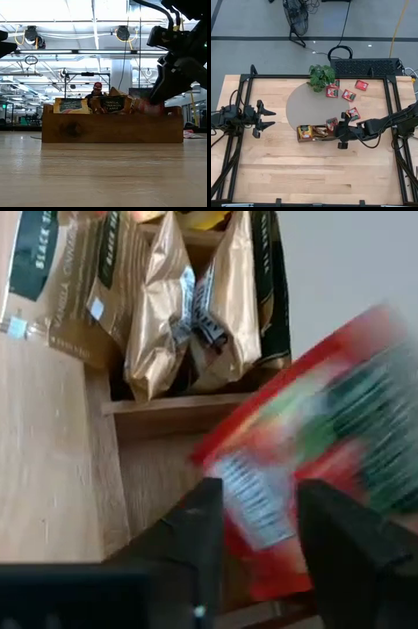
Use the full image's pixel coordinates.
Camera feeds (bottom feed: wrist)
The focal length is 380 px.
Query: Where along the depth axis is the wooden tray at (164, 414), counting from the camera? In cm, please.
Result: Somewhere near 14.1 cm.
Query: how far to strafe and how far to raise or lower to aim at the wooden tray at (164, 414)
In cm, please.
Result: Shift 3.3 cm left and 0.9 cm up.
